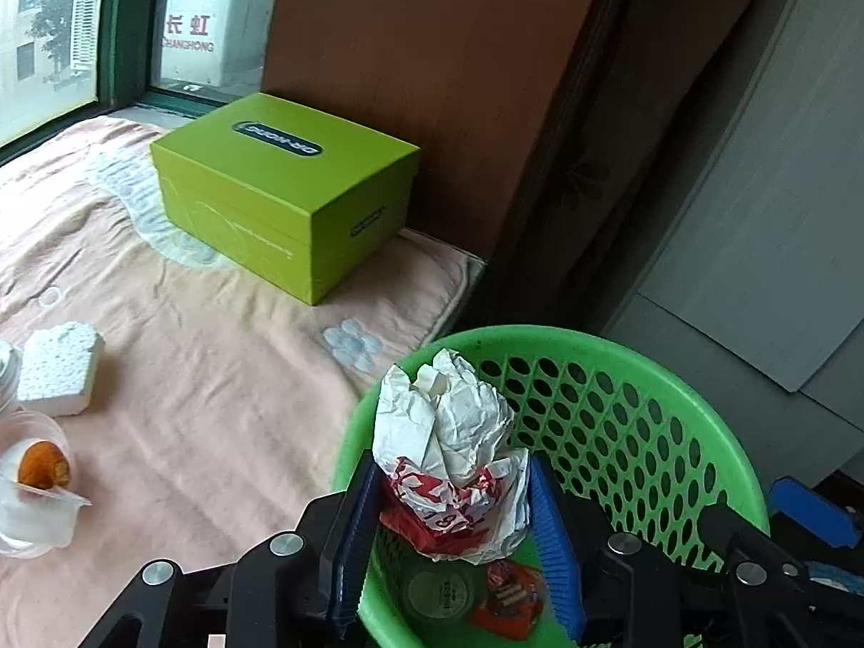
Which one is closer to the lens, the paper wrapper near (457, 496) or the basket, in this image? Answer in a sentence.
The paper wrapper is nearer.
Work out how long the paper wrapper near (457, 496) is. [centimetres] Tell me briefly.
6.0 centimetres.
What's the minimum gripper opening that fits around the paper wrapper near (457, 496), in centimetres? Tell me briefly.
Somewhere near 4.1 centimetres.
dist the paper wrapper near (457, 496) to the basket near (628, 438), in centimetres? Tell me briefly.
Straight line: 27.4 centimetres.
